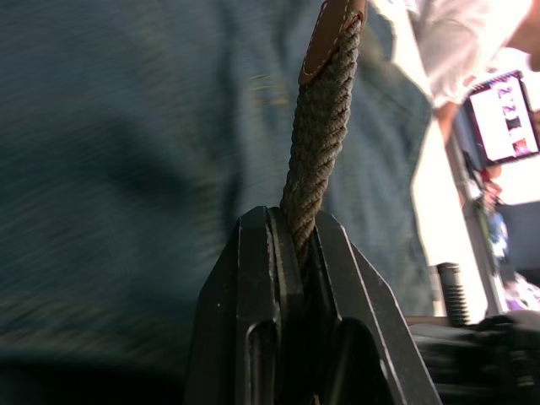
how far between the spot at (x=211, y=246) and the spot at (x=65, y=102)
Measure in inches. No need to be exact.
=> 3in
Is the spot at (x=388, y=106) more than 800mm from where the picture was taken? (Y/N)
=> N
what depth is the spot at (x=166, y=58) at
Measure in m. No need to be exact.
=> 0.13m
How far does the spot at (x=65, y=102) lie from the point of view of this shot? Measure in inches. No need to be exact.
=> 4in
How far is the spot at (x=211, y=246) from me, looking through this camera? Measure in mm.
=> 127mm
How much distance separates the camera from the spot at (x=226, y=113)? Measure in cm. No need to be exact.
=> 15cm
